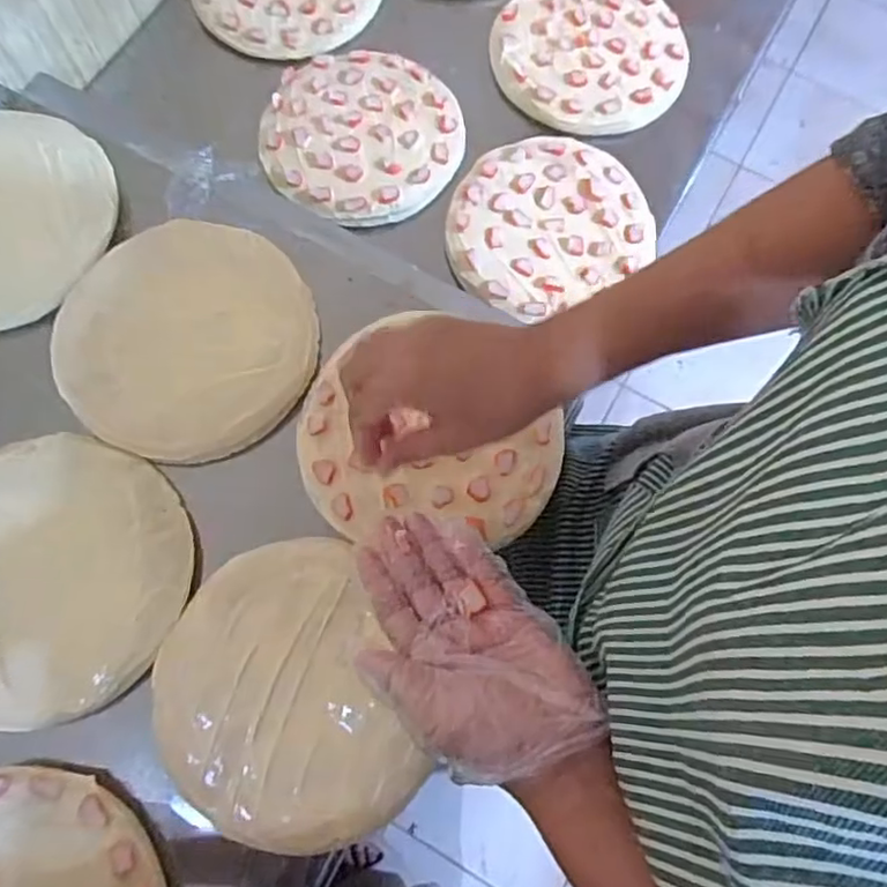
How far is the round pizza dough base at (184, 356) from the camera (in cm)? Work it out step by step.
Endpoints: (50, 341), (319, 341)
Actual size ≈ 21.1 cm
Size in the image = 319 - 50 = 269 px
Focal length ≈ 700 px
Distance = focal length * actual size / size in the image = 700 * 21.1 / 269 = 54.9 cm
